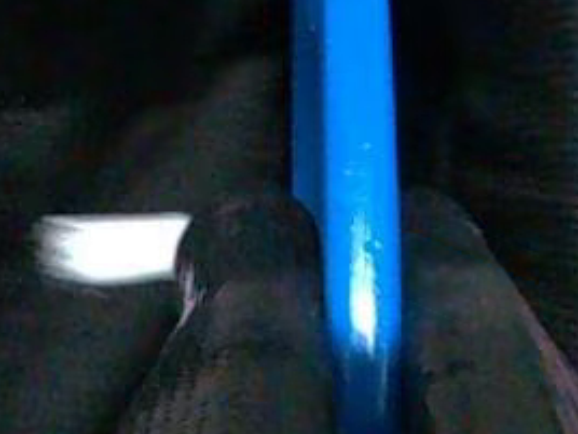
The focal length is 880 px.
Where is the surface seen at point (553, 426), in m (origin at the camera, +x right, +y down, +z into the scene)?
(0.019, 0.015, 0.063)

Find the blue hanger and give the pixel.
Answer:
[348,1]

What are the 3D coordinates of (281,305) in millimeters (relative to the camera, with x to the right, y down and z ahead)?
(-1, 7, 71)

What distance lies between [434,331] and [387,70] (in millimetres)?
32

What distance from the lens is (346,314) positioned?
77 mm

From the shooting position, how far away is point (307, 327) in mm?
70

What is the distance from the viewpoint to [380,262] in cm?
8.0

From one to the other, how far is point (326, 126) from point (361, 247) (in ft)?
0.045

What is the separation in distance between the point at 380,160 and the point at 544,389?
28 millimetres

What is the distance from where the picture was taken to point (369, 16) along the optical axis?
0.093 meters

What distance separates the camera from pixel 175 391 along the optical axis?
0.218ft

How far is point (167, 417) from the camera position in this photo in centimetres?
6.4

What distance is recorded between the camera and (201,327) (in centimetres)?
7.1

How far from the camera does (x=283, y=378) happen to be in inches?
2.55

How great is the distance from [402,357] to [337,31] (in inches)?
1.43
